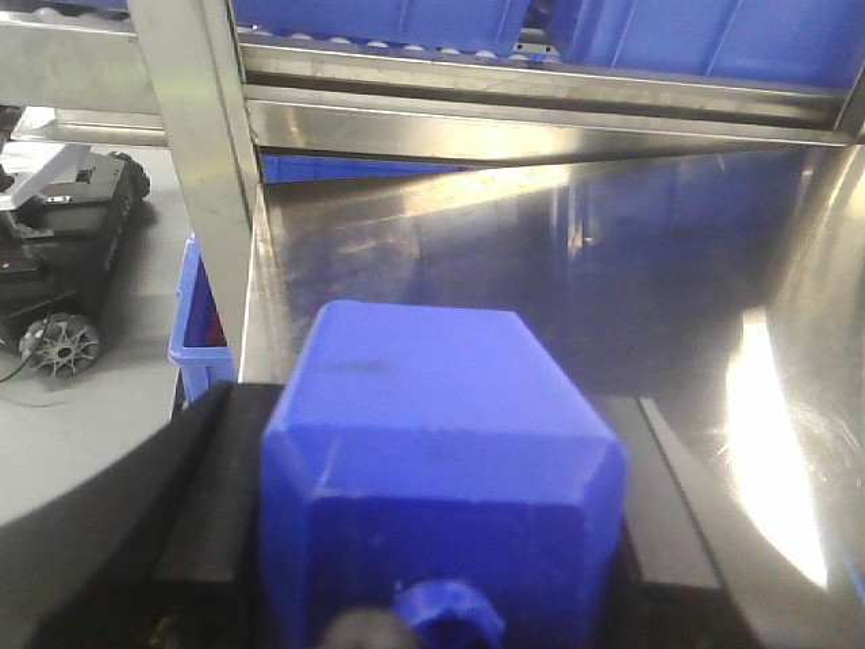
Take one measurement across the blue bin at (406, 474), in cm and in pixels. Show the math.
True size: about 4.1 cm
Opposite edges: (262, 474), (623, 476)
Size in pixels = sqrt((623 - 262)^2 + (476 - 474)^2) = 361 px
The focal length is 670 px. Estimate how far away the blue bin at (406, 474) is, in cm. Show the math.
Distance = focal length * true size / size in pixels = 670 * 4.1 / 361 = 7.6 cm
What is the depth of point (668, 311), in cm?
45.5
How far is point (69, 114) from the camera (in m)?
0.557
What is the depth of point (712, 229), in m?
0.528
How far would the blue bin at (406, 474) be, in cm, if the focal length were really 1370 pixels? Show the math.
Distance = focal length * true size / size in pixels = 1370 * 4.1 / 361 = 15.6 cm
